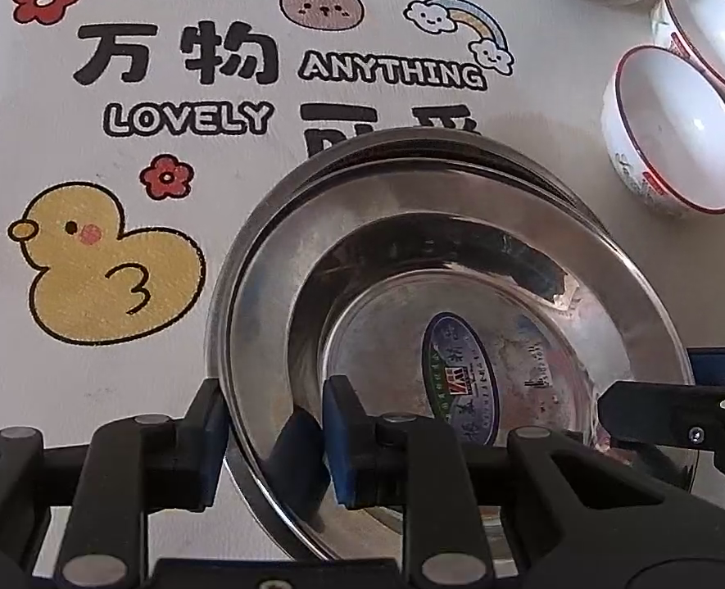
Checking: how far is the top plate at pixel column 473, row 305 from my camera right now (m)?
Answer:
Close to 0.198 metres.
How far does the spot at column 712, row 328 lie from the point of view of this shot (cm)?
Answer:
About 27.7 centimetres.
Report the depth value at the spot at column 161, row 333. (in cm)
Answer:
About 20.3 centimetres.
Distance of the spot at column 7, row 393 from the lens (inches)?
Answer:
Somewhere near 7.1 inches.
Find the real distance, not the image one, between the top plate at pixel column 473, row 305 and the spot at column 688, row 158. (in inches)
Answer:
Somewhere around 7.5 inches.
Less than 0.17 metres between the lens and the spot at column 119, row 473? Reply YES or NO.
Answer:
YES
